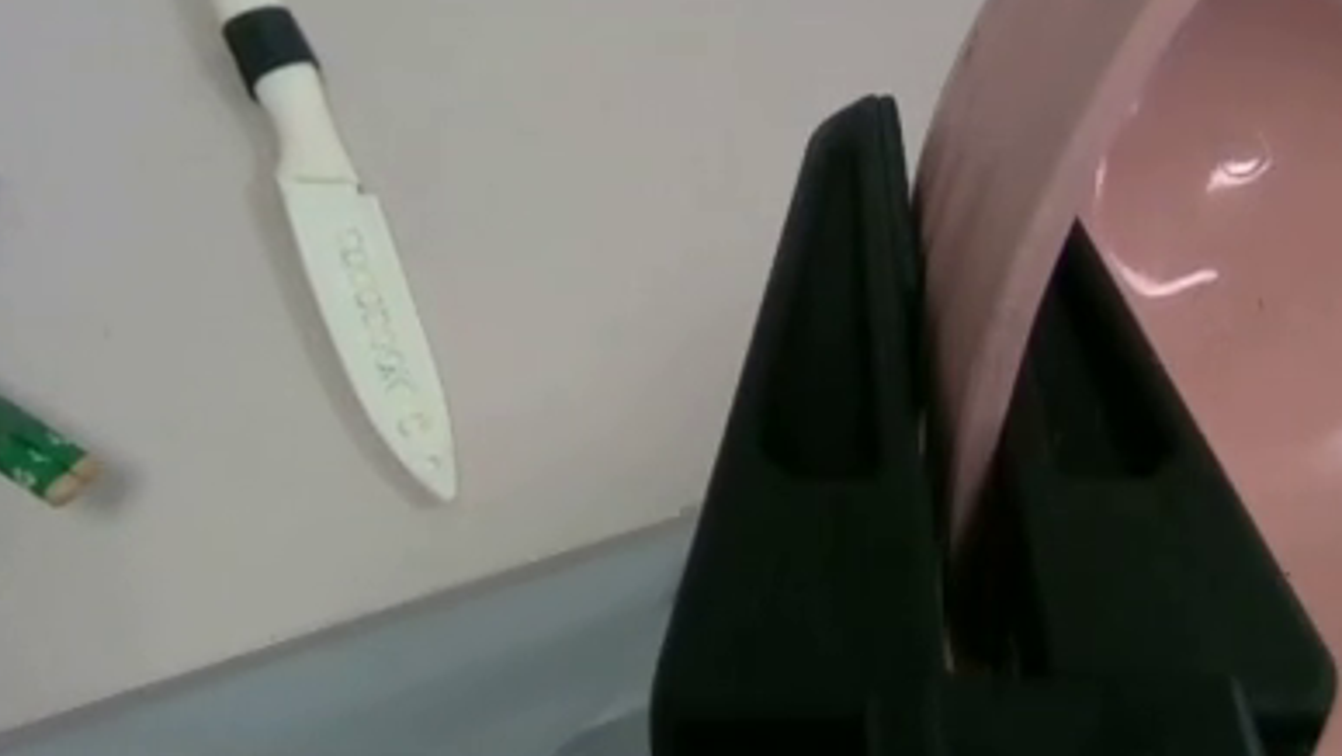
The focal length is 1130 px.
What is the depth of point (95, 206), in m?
0.327
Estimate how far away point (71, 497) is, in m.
0.278
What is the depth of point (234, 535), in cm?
28.9
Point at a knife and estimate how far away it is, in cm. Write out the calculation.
Pixel: (355, 279)
Edges: (296, 238), (378, 209)
Size in the image = sqrt((378 - 296)**2 + (238 - 209)**2) = 87 px
Physical size ~ 2.5 cm
Depth = focal length * physical size / size in the image = 1130 * 2.5 / 87 = 32.5 cm
